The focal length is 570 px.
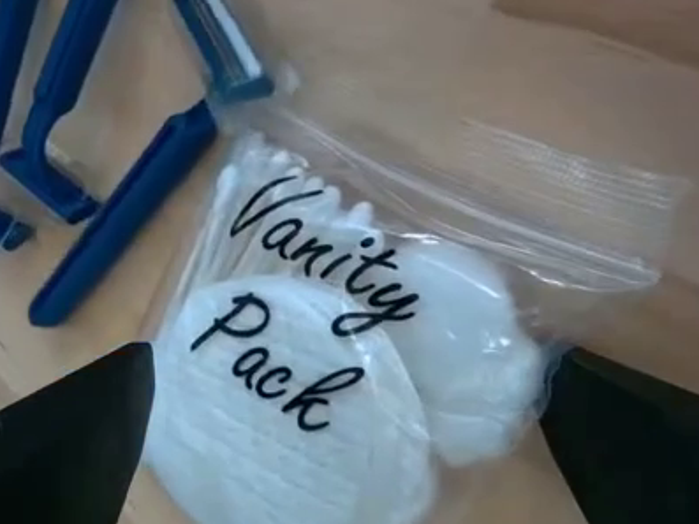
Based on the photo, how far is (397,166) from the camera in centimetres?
11.4

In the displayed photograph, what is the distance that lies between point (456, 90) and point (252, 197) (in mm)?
42

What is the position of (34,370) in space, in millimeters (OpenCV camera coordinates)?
(-97, 33, 168)

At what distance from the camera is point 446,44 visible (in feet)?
0.36

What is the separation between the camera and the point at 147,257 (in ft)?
0.48

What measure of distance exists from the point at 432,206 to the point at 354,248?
2.2 centimetres

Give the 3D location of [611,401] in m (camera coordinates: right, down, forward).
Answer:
(0.038, 0.021, 0.087)

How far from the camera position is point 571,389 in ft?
0.32

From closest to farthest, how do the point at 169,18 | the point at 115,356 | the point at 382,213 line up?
the point at 115,356 < the point at 382,213 < the point at 169,18

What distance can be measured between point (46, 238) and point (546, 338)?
0.456ft

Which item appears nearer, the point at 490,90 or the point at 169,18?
the point at 490,90

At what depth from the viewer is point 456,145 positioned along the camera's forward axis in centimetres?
10.9

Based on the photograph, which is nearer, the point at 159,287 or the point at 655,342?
the point at 655,342

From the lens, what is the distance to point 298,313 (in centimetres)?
9.9

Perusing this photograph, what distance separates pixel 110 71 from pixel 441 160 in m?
0.10

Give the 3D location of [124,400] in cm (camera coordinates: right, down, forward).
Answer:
(-3.6, 2.2, 8.8)

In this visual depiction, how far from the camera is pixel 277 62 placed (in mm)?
126

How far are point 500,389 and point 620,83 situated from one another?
53 mm

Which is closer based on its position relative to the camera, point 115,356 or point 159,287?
point 115,356

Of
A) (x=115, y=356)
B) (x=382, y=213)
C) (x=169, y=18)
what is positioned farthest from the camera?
(x=169, y=18)

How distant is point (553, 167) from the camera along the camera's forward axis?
0.10m

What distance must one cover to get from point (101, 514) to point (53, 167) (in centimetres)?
11.3

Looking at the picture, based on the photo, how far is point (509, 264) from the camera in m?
0.10
